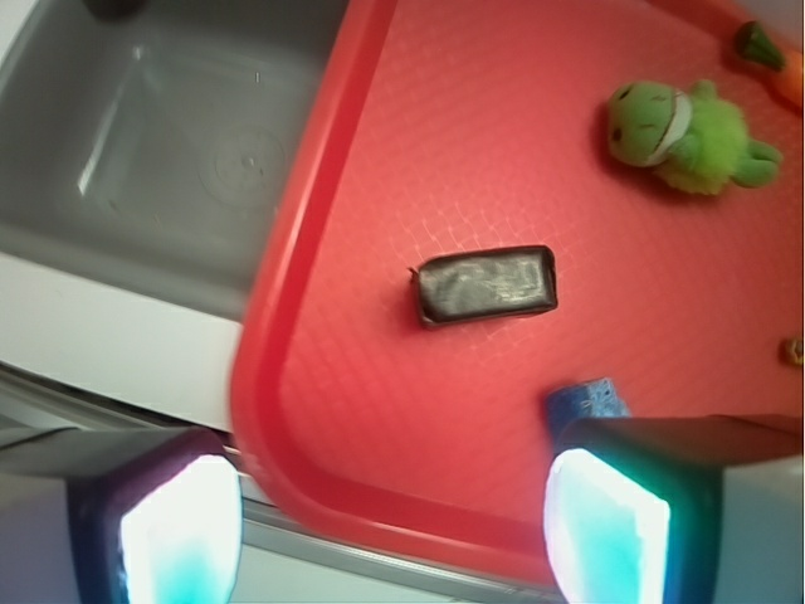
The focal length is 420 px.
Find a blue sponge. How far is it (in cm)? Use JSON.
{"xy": [591, 399], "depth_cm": 15.8}
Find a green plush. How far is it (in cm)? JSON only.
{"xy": [692, 137], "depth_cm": 16.1}
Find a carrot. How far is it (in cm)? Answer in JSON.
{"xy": [752, 44], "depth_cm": 18.9}
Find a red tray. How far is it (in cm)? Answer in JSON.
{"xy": [395, 434], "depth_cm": 18.1}
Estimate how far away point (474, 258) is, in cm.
14.3
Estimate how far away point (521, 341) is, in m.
0.19
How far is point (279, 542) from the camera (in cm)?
17.8
